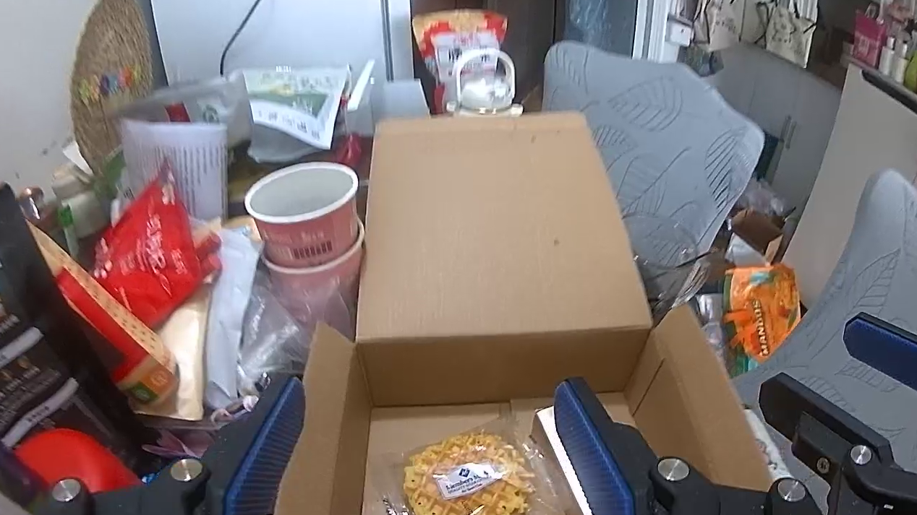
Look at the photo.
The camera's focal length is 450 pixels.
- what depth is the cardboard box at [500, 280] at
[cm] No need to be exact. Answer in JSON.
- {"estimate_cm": 34}
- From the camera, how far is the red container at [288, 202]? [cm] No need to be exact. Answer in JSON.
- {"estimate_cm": 35}
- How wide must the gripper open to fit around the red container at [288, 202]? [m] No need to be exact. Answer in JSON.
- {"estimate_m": 0.07}
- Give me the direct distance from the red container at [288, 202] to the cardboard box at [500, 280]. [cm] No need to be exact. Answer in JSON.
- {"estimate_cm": 18}
